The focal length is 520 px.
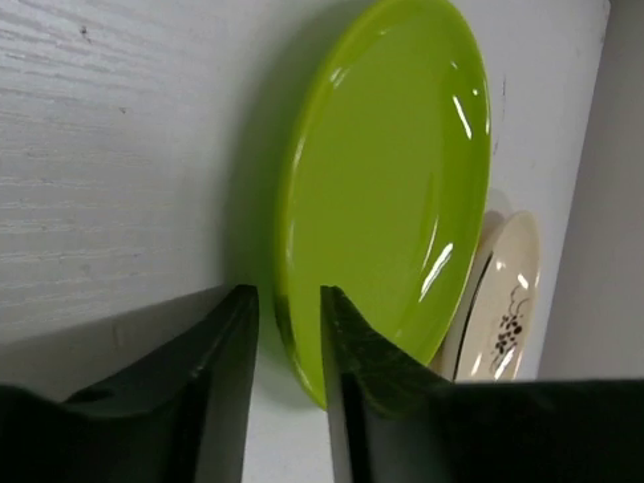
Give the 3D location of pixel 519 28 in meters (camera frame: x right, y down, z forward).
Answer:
(0.109, -0.117, 0.286)

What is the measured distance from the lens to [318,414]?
194 mm

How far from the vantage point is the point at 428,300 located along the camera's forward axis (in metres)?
0.229

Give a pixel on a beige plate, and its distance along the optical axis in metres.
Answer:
(507,312), 0.371 metres

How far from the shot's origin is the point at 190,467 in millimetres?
72

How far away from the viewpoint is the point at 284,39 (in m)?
0.138

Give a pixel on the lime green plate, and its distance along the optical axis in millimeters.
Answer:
[388,178], 185 millimeters

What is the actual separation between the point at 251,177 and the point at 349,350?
0.063 m

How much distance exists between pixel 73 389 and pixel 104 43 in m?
0.071

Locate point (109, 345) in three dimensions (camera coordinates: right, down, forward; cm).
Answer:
(-4.7, 2.3, 11.3)

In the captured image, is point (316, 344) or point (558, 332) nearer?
point (316, 344)

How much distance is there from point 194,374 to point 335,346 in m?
0.028

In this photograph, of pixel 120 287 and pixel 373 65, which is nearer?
pixel 120 287

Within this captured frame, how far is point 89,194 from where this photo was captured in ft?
0.334

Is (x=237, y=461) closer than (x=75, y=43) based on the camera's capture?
No

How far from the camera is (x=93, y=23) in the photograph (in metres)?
0.095

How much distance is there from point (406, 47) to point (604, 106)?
464 millimetres

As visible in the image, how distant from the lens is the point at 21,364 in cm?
9.7

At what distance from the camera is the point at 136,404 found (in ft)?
0.218
